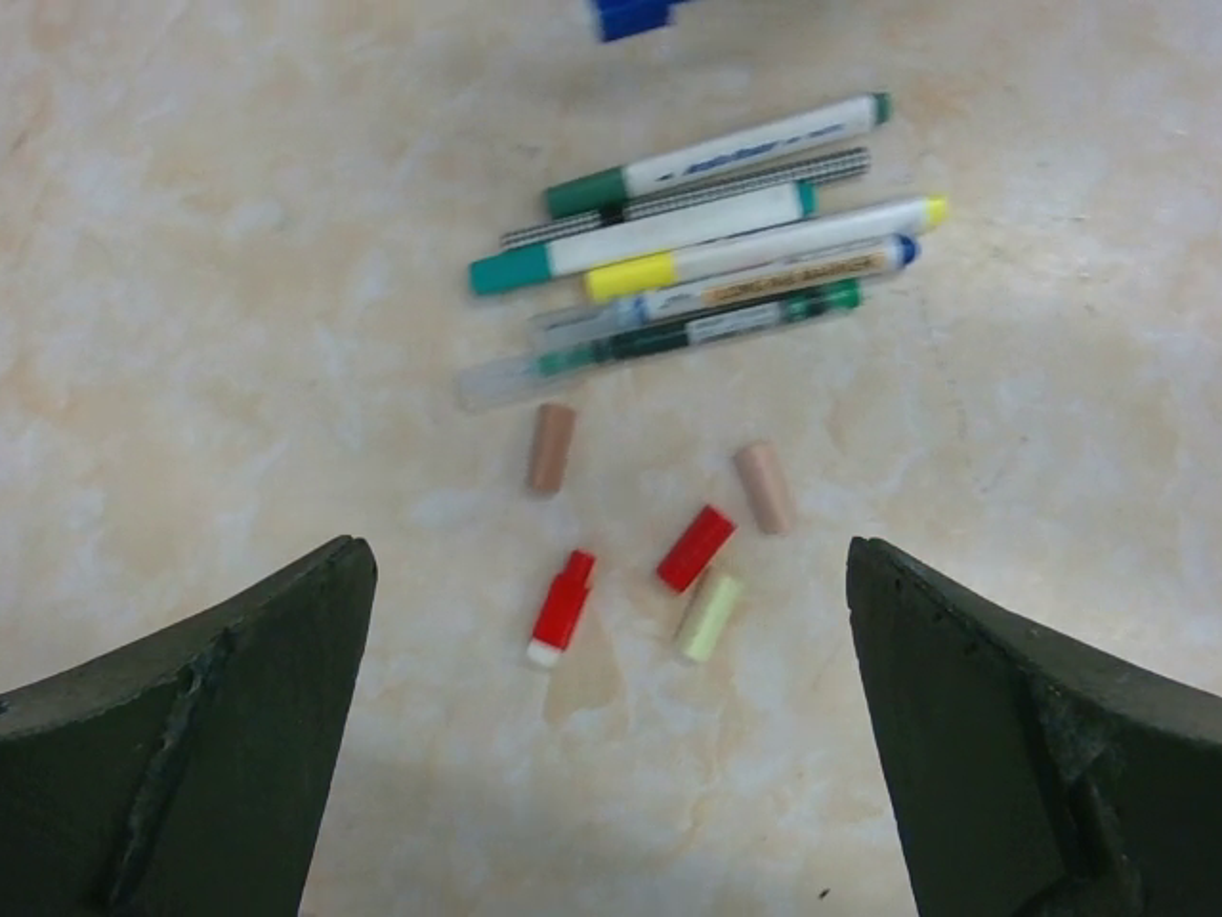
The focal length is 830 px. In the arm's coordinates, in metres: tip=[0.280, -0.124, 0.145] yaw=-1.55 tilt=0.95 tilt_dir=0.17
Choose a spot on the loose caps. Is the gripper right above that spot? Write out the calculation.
Loose caps: pixel (695, 547)
Going straight down, the gripper lands at: (687, 541)
Error right in the image ≈ 0.003 m
Error up in the image ≈ -0.002 m
Image right, in the arm's axes = (cos(yaw), sin(yaw)) = (cos(-1.55), sin(-1.55)) = (0.021, -1.000)
Image up, in the arm's axes = (-sin(yaw), cos(yaw)) = (1.000, 0.021)
Move = error right · image right + error up · image up = 0.003 · (0.021, -1.000) + (-0.002) · (1.000, 0.021) = (-0.002, -0.003) m
New position = tip + move = (0.280, -0.124) + (-0.002, -0.003) = (0.278, -0.127) m
Distance to move = √((-0.002)² + (-0.003)²) = 0.004 m
Lined up (within 0.02 m)? 0.004 < 0.02, so yes
